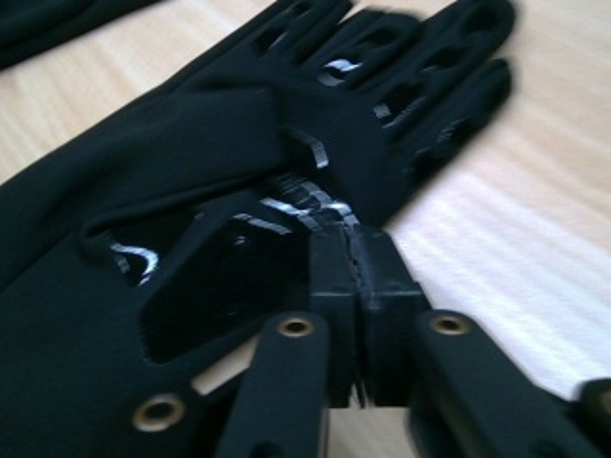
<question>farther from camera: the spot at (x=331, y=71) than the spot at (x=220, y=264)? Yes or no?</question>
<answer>yes</answer>
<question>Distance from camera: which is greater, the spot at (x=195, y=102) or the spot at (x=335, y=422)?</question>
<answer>the spot at (x=195, y=102)</answer>
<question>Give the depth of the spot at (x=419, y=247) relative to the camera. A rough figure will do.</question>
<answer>about 12 centimetres</answer>
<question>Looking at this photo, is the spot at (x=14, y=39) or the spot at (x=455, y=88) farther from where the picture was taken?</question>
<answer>the spot at (x=14, y=39)</answer>
